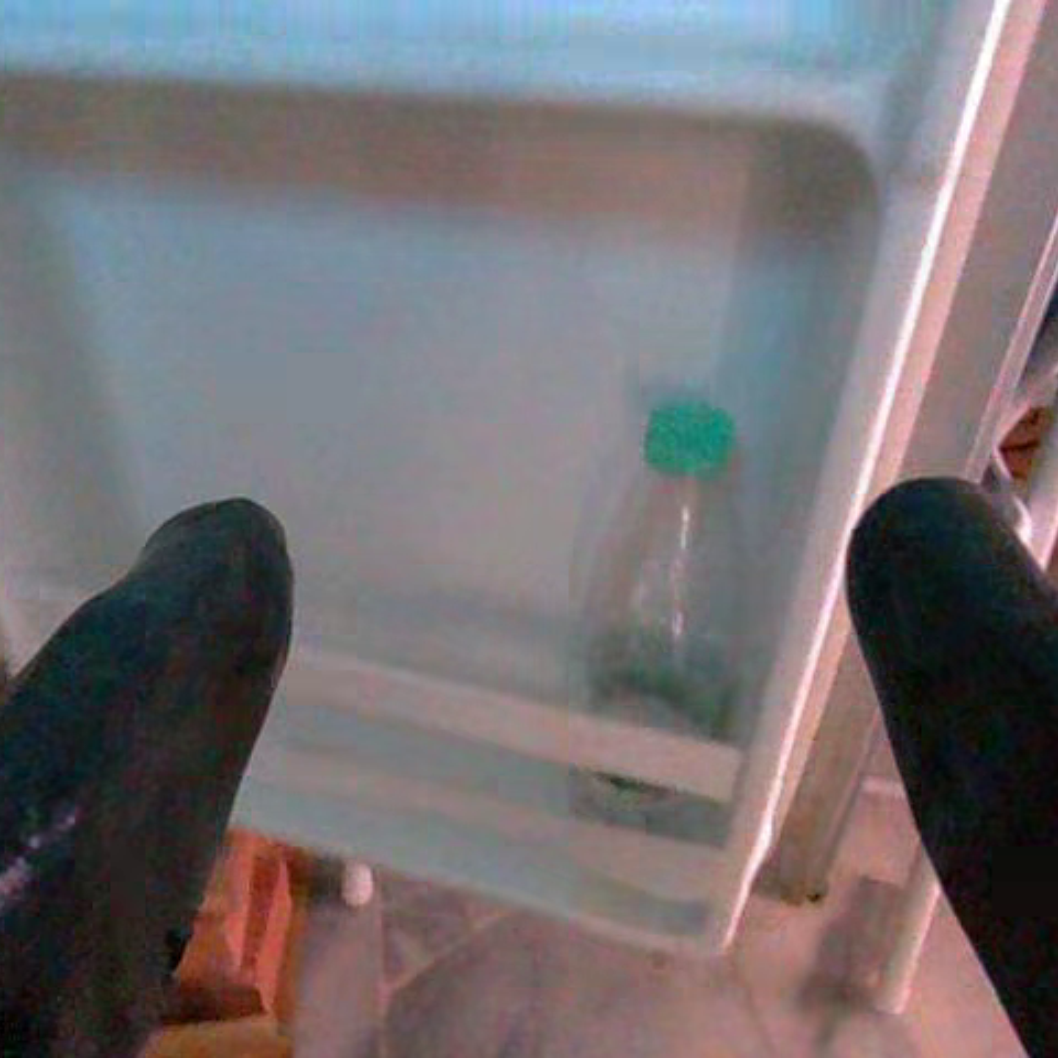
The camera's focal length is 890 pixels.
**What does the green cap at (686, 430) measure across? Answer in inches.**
That'd be about 1.1 in.

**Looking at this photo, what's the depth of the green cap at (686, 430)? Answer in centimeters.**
The depth is 30.0 cm.

